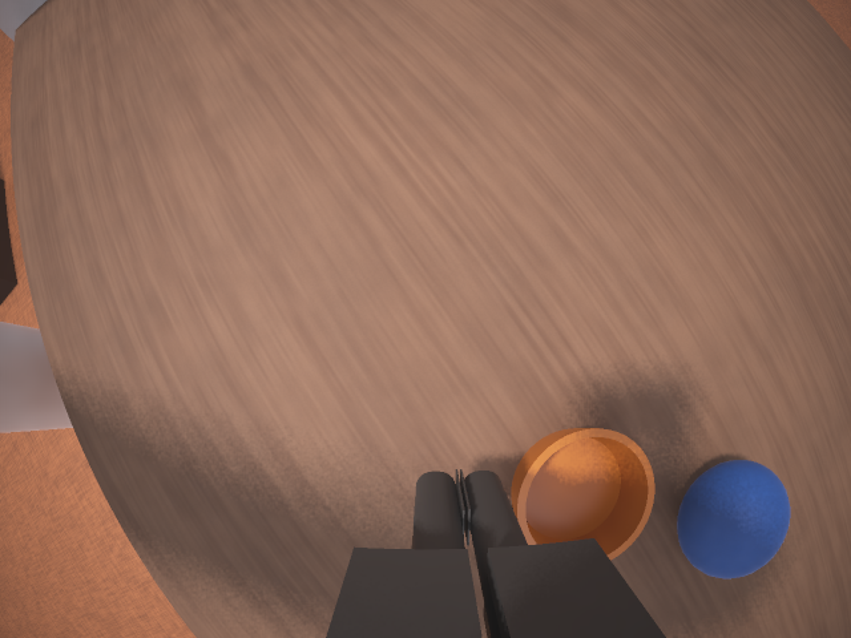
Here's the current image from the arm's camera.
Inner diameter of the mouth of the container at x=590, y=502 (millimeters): 54
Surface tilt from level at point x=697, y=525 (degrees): 78
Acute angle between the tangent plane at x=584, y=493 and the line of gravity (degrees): 90
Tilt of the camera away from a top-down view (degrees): 8
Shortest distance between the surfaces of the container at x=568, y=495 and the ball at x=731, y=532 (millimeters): 20
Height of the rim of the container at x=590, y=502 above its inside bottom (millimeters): 23
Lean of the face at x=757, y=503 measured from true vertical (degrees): 54
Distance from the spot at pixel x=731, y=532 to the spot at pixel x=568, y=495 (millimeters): 76
